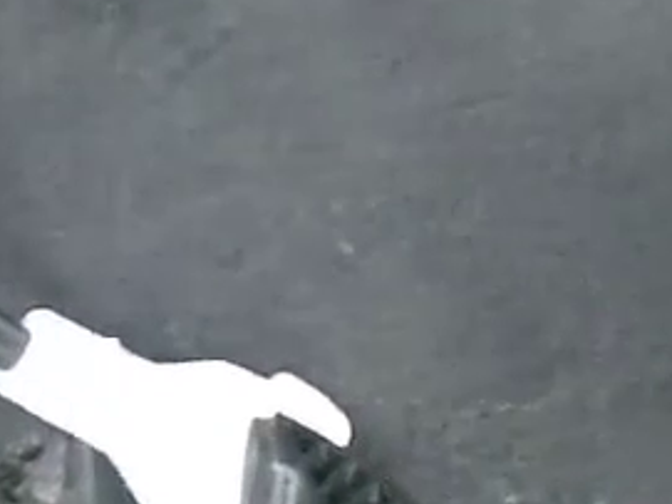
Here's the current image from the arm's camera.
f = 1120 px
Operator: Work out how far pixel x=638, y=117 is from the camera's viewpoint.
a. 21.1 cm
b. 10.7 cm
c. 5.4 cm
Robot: b
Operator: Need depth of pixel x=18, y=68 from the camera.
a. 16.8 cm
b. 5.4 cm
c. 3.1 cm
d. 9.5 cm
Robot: d
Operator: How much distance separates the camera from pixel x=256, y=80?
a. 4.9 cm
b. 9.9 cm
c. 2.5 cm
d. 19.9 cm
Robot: b
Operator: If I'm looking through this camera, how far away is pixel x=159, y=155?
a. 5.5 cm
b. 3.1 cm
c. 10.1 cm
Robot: c
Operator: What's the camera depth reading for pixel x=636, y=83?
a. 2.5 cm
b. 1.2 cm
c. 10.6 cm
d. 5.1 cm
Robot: c
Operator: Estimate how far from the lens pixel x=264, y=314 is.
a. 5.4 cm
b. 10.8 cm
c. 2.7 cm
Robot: b
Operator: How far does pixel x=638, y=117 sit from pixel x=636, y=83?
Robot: 0.3 cm
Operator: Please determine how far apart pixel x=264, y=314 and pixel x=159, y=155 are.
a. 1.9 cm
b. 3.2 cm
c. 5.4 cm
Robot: a
